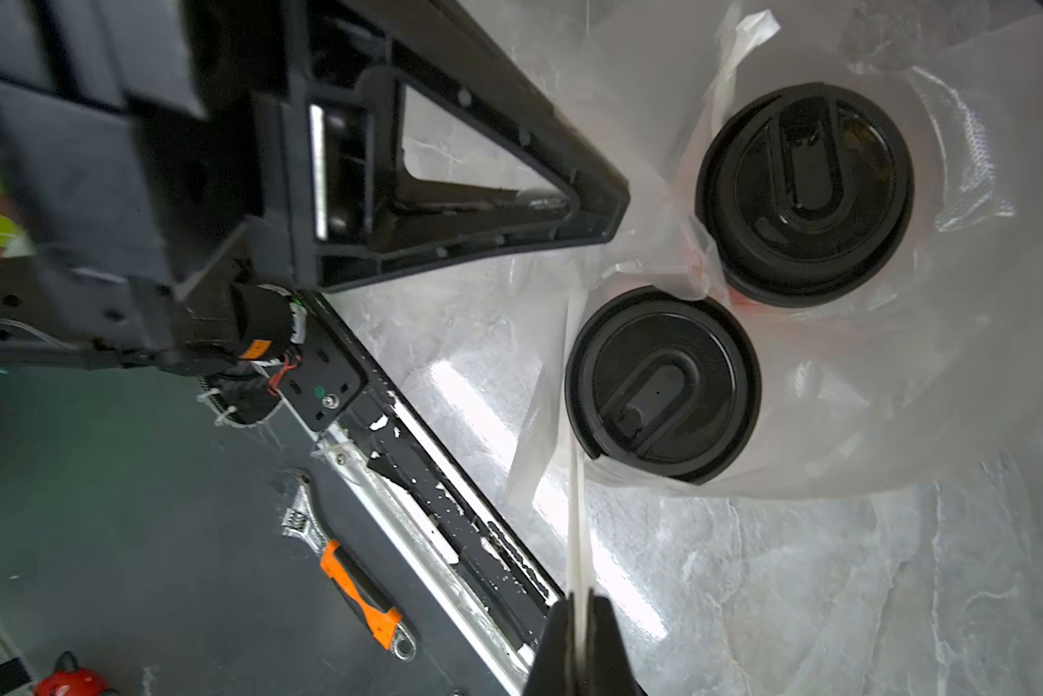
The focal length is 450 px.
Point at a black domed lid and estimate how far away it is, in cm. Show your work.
Position in the image: (804, 192)
Opposite edges: (762, 97), (853, 289)
Apparent size = sqrt((853 - 762)**2 + (289 - 97)**2) = 212 px
Actual size ~ 8.9 cm
Distance = focal length * actual size / apparent size = 450 * 8.9 / 212 = 18.9 cm
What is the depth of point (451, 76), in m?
0.088
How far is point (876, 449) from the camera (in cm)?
34.8
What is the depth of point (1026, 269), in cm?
32.9
